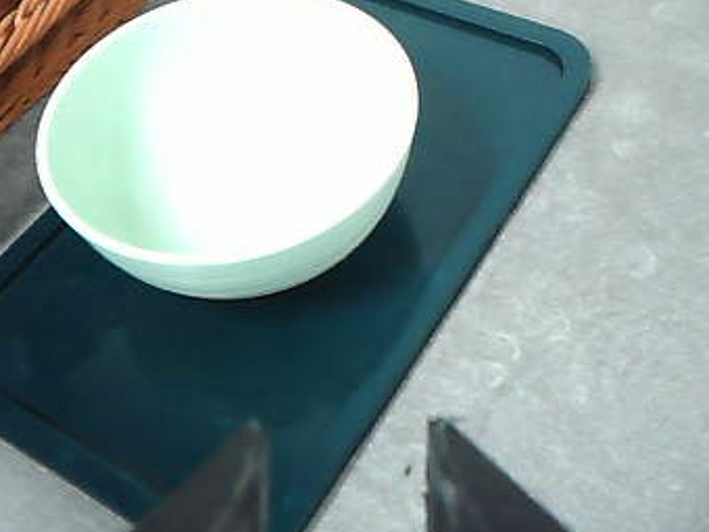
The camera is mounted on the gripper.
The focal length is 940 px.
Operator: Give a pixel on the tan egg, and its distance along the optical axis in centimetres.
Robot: I'd need a view that shows the tan egg, and this one doesn't.
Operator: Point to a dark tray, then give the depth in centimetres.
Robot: [493, 128], 39.1 centimetres
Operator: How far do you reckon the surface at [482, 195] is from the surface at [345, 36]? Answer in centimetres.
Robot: The direct distance between the surface at [482, 195] and the surface at [345, 36] works out to 8.2 centimetres.
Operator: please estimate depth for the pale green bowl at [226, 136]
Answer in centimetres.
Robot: The range from the camera to the pale green bowl at [226, 136] is 36.9 centimetres.
